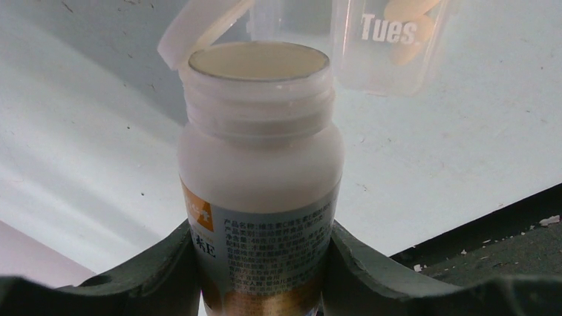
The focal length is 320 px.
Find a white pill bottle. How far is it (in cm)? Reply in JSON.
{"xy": [260, 148], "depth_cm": 7.6}
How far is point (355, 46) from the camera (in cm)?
11.5
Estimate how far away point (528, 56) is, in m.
0.098
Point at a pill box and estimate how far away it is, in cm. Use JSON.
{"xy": [376, 35], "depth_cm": 11.0}
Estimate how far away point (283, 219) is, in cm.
8.4
